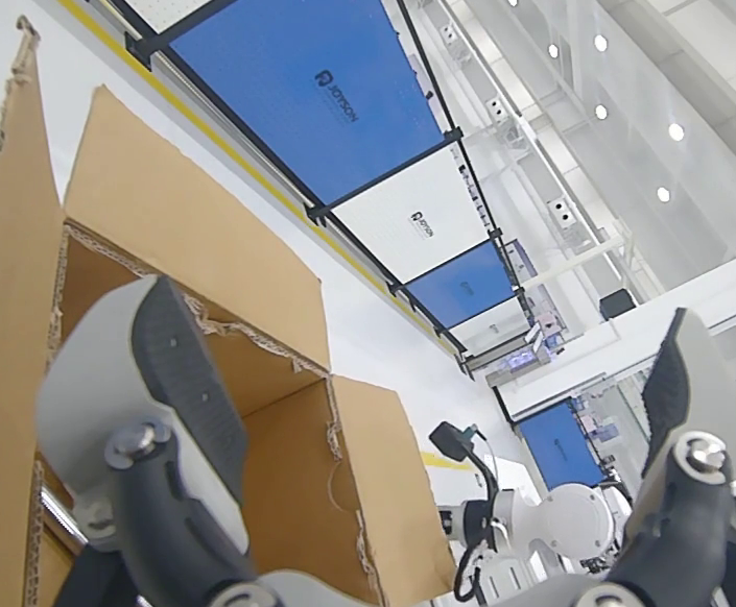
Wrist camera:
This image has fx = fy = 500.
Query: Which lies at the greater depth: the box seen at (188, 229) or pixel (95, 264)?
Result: Probably the box seen at (188, 229).
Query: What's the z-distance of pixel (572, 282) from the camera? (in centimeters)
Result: Around 838.8 centimeters.
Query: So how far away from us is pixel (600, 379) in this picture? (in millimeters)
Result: It's roughly 6820 millimeters from the lens.
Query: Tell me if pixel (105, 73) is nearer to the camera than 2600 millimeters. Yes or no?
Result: Yes.
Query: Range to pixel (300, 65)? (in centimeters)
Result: Approximately 252.6 centimeters.
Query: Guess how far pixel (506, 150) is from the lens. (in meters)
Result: 8.795 meters, roughly.
